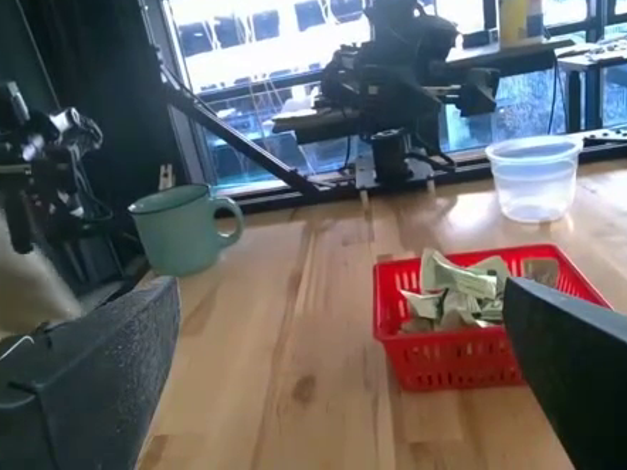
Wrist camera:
How far apart sideways are the gripper tips and the basket at pixel (461,358), and in what direction, in m? Roughly is fine. Tell me briefly. Something like 0.10 meters right.
remaining fingertip advance to the basket at pixel (461,358), in m? Roughly is fine. Tell me briefly. Roughly 0.17 meters.
What's the vertical misalignment between the gripper heading and the basket at pixel (461,358), seen in the wrist cam, in m? Roughly is fine. Tell me briefly. Just 0.15 meters down.
